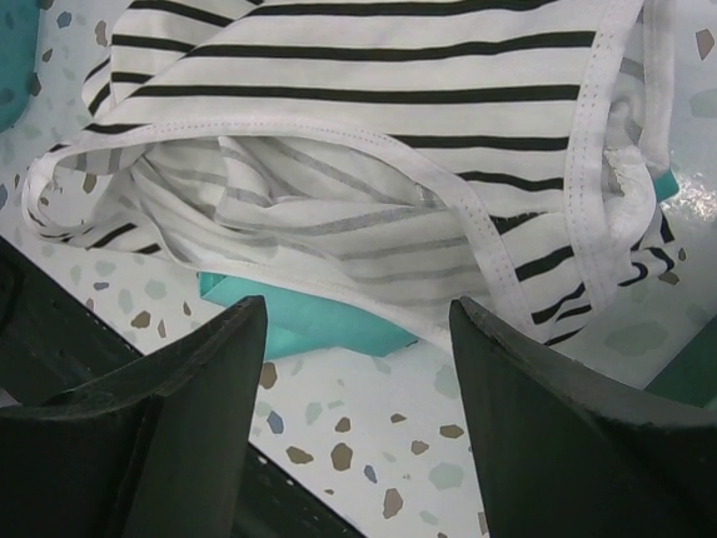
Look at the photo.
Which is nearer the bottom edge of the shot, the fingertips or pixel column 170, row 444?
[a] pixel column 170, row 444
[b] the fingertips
a
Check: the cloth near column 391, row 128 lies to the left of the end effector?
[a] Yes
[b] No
b
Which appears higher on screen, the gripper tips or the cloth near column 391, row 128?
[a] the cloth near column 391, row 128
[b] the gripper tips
a
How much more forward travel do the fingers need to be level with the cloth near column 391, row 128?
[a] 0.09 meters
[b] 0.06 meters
a
